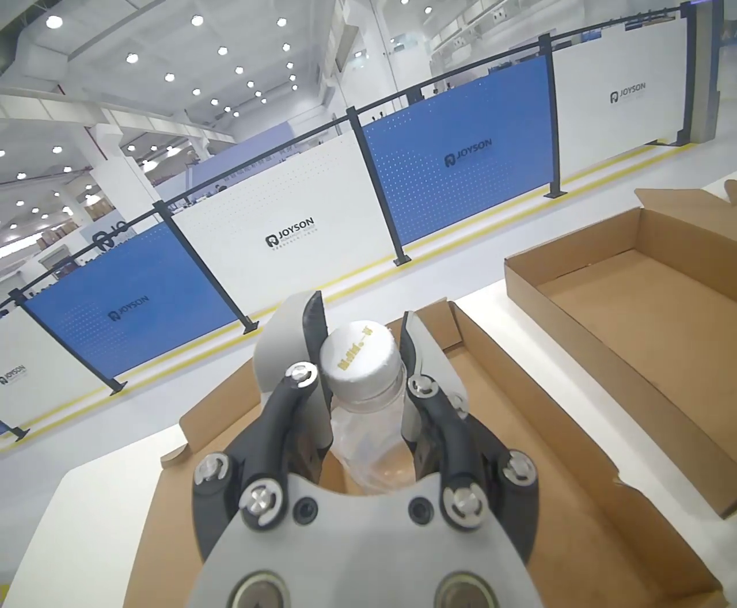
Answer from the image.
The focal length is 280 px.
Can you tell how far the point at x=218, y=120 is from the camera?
about 3.70 m
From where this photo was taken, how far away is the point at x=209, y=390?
about 1.99 m
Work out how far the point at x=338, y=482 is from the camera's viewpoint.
about 0.28 m
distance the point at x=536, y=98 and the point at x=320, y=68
about 3.07 m
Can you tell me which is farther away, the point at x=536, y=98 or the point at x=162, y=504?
the point at x=536, y=98
